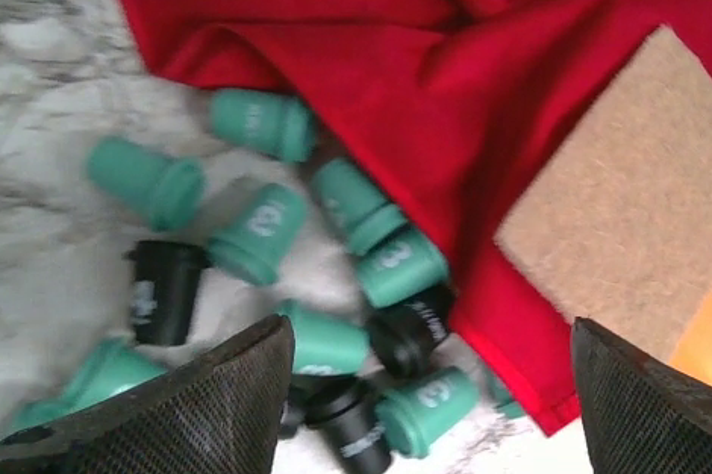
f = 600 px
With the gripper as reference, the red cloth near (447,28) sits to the right.
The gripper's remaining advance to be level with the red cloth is 21.8 cm.
